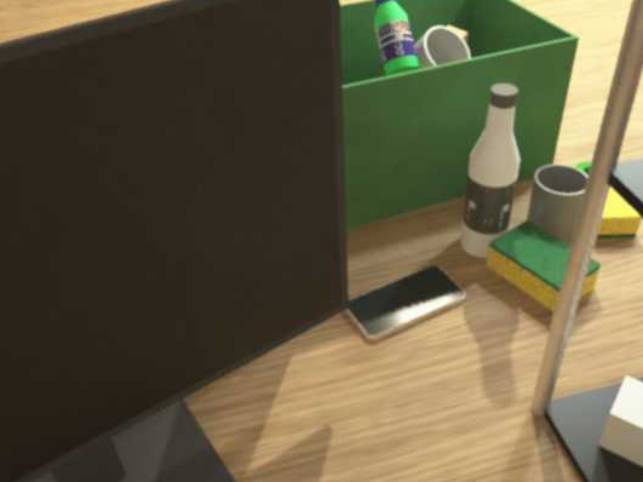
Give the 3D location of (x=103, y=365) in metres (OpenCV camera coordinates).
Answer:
(-0.177, 0.100, 0.538)

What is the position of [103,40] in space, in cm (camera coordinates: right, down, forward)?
(-13.3, -12.3, 40.0)

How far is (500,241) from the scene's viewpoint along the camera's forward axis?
83.2 cm

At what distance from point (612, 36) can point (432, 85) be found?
2.538 feet

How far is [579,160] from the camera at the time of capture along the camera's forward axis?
1035 mm

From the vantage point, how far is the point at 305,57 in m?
0.493

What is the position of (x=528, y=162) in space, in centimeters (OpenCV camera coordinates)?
(31.2, -11.8, 98.1)

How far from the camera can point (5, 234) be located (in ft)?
1.410

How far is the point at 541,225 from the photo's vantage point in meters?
0.863

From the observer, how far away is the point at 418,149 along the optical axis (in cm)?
88.9

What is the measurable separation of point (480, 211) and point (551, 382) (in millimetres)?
253

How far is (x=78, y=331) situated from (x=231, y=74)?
22.7 centimetres

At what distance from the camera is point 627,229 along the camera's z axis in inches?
34.50

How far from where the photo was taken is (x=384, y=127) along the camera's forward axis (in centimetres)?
84.6

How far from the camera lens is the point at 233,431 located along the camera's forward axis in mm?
684
